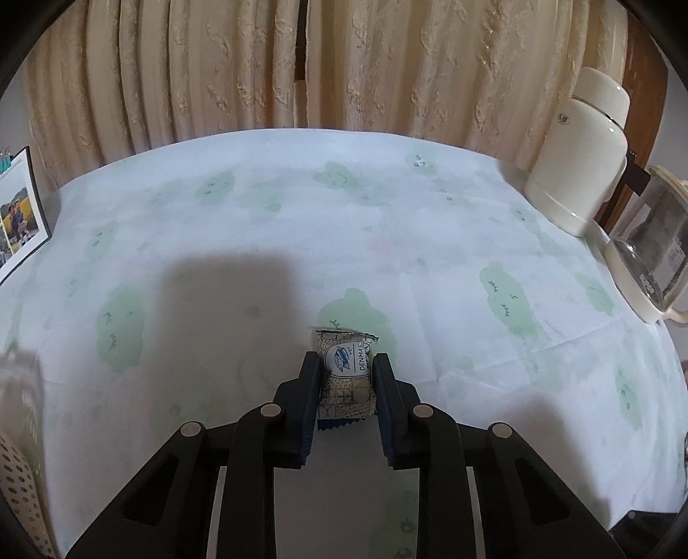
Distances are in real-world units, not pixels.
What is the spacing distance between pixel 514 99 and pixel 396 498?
104.2 cm

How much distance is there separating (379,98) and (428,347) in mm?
772

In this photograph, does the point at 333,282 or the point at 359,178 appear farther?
the point at 359,178

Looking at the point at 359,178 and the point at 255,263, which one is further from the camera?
the point at 359,178

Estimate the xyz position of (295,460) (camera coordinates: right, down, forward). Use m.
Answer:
(-0.014, 0.048, 0.064)

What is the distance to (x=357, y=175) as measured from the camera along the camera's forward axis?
10.21 inches

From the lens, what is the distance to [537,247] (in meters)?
0.221

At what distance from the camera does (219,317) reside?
14.0cm

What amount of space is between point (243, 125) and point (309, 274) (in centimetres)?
63.6

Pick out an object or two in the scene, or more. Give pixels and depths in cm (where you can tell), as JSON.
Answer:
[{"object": "photo card", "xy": [19, 215]}, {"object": "table", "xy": [430, 224], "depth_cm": 21.6}, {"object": "cream flask", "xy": [576, 151]}, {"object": "glass jug", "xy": [649, 254]}, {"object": "small snack packet", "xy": [346, 379], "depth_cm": 10.8}]

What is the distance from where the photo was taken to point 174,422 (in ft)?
0.324

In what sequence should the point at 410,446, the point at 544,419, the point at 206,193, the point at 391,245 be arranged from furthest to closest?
the point at 206,193 > the point at 391,245 > the point at 544,419 > the point at 410,446

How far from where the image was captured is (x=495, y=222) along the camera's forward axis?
0.237 meters

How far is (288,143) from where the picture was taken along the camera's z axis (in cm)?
26.5

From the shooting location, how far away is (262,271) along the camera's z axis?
165 millimetres

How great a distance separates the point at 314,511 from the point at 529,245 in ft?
0.931

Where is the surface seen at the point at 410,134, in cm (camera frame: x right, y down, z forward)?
(19.5, -46.1, 66.2)

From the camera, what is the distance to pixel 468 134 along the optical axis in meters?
0.666
